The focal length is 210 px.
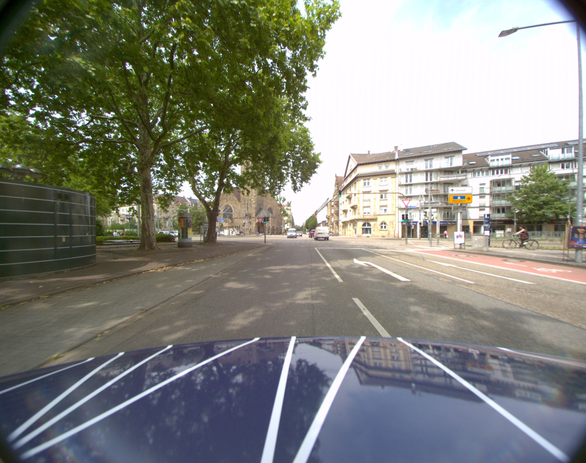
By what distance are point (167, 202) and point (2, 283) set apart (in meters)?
20.4

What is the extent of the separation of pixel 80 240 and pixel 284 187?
21.3 meters

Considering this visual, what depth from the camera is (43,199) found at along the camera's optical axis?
6196mm

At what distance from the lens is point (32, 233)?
5977mm

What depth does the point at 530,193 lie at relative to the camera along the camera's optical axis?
3640cm

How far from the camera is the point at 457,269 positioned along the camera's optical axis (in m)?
8.69

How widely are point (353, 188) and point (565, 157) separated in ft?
131

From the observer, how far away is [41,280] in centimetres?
616

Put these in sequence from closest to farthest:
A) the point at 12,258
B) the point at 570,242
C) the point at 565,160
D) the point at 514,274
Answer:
the point at 12,258, the point at 514,274, the point at 570,242, the point at 565,160

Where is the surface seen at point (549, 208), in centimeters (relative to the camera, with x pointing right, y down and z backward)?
(4356, -434, -3513)

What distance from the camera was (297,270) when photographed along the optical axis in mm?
8749

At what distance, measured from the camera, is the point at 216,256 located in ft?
41.3

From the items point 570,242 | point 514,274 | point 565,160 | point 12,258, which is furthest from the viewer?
point 565,160

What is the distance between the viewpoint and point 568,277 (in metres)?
7.16

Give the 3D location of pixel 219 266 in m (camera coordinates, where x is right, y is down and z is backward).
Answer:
(-3.55, 1.56, -9.85)

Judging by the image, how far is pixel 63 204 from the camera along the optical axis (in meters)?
6.63

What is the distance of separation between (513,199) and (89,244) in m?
60.2

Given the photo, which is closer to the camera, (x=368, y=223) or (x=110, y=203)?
(x=110, y=203)

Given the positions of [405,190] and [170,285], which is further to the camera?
[405,190]

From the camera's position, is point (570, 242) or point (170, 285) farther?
point (570, 242)

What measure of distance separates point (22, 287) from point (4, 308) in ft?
5.35

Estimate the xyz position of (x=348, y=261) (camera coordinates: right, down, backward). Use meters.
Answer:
(2.85, 1.42, -10.71)

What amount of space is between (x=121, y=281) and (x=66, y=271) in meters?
1.66
